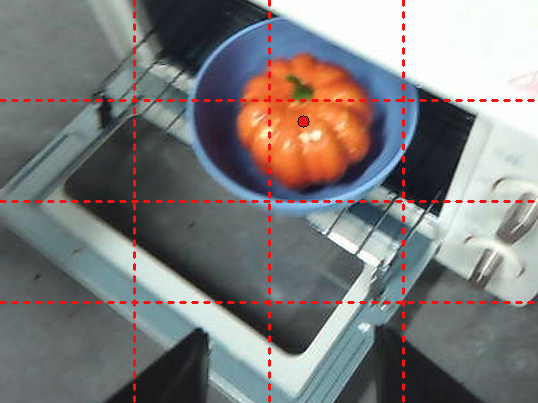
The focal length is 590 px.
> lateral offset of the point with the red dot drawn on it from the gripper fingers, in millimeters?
right: 8 mm
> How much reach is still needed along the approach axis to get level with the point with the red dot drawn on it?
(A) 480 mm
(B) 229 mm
B
